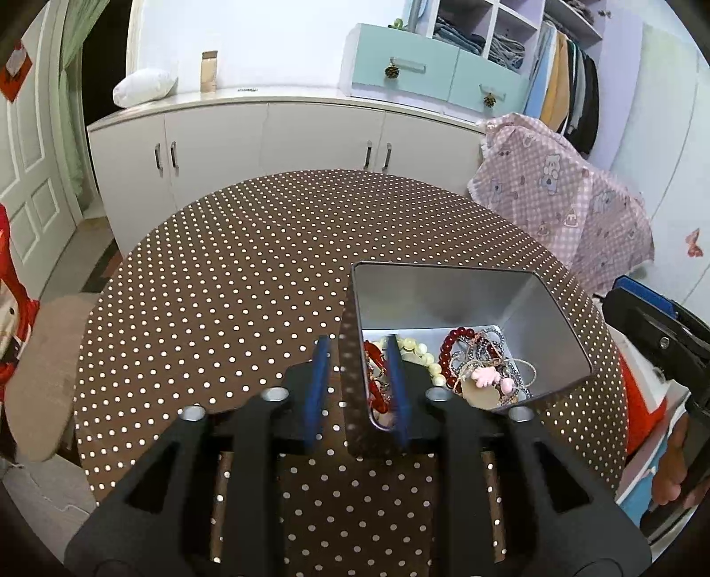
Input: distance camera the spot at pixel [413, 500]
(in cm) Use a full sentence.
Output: The spot at pixel [413, 500] has a depth from the camera of 11.1 centimeters.
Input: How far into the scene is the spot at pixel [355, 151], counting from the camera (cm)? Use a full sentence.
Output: The image puts the spot at pixel [355, 151] at a depth of 85.8 centimeters.
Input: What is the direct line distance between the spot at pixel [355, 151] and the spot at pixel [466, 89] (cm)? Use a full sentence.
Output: Measured in 3D, the distance from the spot at pixel [355, 151] to the spot at pixel [466, 89] is 51.5 centimeters.
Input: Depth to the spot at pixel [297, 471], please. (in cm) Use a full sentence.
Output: As far as I can tell, the spot at pixel [297, 471] is 11.8 centimeters from the camera.
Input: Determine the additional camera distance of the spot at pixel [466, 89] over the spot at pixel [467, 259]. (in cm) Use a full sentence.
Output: Relative to the camera, the spot at pixel [466, 89] is deeper than the spot at pixel [467, 259] by 52.2 centimeters.
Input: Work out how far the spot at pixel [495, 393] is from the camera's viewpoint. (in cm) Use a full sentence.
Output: From the lens, the spot at pixel [495, 393] is about 15.9 centimeters away.
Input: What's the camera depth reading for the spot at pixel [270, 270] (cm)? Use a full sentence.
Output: The spot at pixel [270, 270] appears at a camera distance of 22.9 centimeters.
